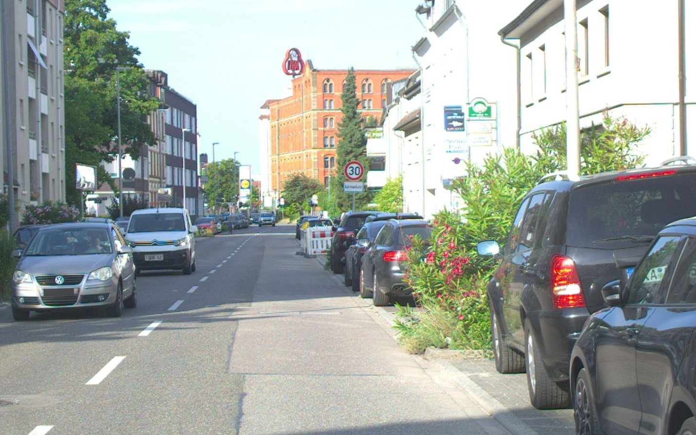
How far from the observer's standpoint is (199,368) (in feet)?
53.4

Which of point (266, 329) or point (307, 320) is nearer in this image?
point (266, 329)

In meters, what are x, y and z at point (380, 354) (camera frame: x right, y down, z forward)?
(0.36, 1.46, 17.88)

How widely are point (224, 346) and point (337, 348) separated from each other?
138cm

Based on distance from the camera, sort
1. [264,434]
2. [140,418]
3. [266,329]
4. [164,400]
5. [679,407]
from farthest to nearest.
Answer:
[266,329], [164,400], [140,418], [264,434], [679,407]

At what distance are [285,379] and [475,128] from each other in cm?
4701

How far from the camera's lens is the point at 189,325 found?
22.4 meters

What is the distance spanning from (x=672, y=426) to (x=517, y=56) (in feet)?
178

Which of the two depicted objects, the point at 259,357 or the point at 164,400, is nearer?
the point at 164,400

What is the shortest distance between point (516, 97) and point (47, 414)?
164 feet

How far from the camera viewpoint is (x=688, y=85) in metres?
35.3

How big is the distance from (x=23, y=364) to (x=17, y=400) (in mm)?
3614

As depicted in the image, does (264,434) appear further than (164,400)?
No

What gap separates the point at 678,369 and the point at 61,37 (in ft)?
245

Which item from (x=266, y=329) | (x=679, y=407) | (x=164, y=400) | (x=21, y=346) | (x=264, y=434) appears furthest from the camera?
(x=266, y=329)

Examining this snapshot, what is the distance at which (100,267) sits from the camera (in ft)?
82.3

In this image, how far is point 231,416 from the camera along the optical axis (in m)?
12.4

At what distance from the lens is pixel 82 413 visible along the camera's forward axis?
12.5 meters

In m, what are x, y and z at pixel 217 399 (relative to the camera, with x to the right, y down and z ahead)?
(-1.06, 1.47, 13.42)

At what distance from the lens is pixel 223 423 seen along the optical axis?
1177cm

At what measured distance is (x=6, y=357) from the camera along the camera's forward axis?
58.4 feet

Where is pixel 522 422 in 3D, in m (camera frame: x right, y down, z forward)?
(1.26, 1.47, 12.02)

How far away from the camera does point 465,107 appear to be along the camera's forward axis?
61473 millimetres
